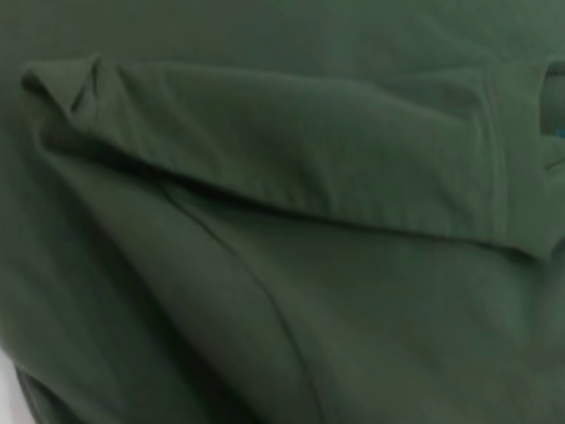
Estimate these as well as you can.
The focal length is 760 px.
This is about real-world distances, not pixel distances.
Measured point to point, the spot at <188, 155> and the spot at <283, 203> are 3.8 centimetres apart.
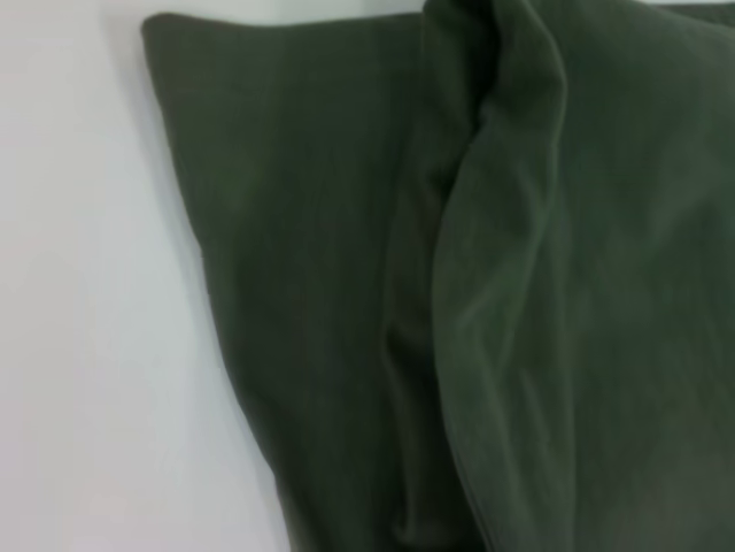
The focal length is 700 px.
Measured point to point, the spot at <94, 232> and the spot at <44, 188> are 1.7 centimetres apart.
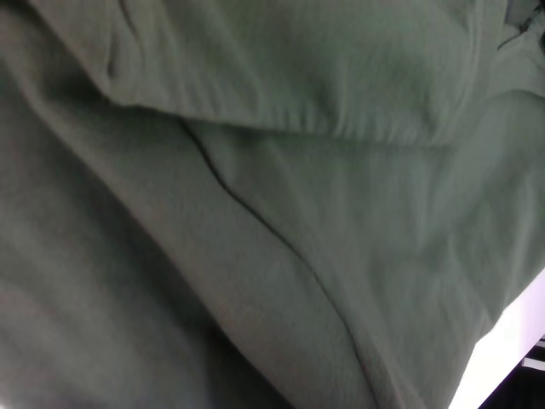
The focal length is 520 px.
Measured point to point, the spot at <19, 328> and the spot at <199, 335> are 5.1 centimetres apart.
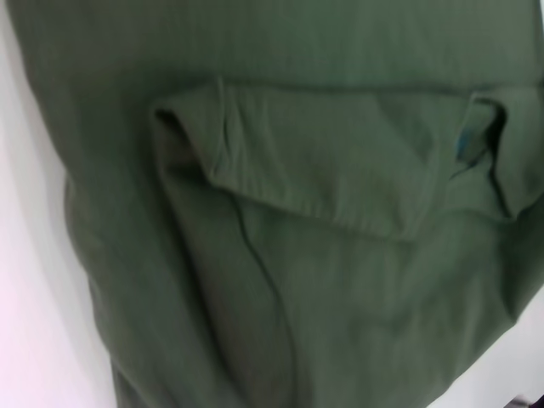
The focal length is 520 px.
Measured point to point, the spot at <118, 110> and the spot at <125, 191> are 2.7 centimetres apart.
